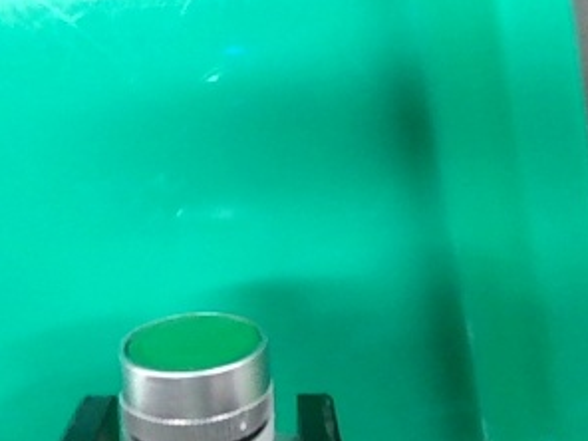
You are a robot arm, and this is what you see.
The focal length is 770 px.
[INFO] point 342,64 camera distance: 0.172 m
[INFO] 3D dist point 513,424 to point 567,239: 0.052 m
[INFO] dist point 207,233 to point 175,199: 0.011 m
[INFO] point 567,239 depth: 0.156 m
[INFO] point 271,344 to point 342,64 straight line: 0.069 m
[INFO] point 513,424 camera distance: 0.184 m
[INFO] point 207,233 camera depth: 0.181 m
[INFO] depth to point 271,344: 0.189 m
